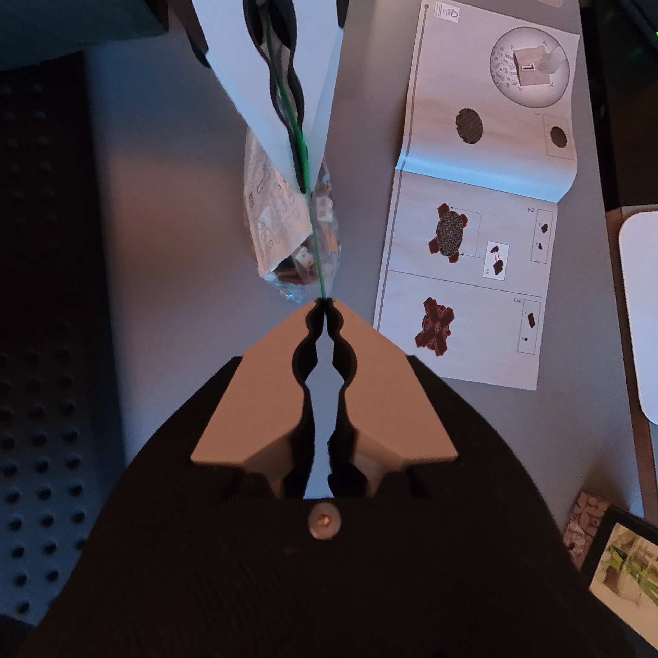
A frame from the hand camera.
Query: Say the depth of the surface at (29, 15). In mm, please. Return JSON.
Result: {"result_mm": 189}
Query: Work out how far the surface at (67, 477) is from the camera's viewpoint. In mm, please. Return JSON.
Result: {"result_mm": 221}
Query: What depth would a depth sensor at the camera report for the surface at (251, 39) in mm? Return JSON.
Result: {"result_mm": 115}
